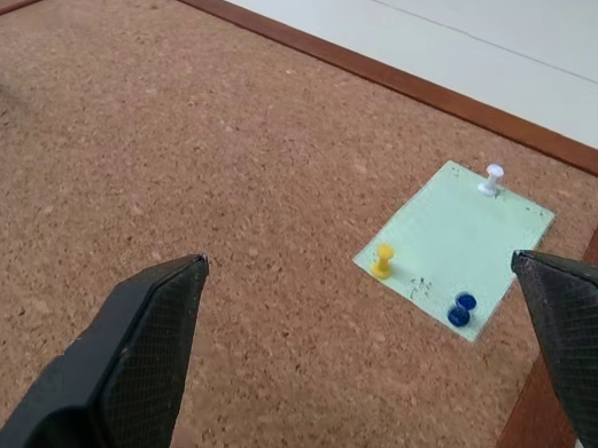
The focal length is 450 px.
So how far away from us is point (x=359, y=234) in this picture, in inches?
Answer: 7.0
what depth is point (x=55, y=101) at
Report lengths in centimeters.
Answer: 23.5
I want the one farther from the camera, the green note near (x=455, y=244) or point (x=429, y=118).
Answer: point (x=429, y=118)
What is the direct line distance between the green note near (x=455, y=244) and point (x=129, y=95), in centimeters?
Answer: 17.9
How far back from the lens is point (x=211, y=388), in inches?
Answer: 5.5
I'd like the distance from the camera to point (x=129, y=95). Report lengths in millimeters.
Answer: 238
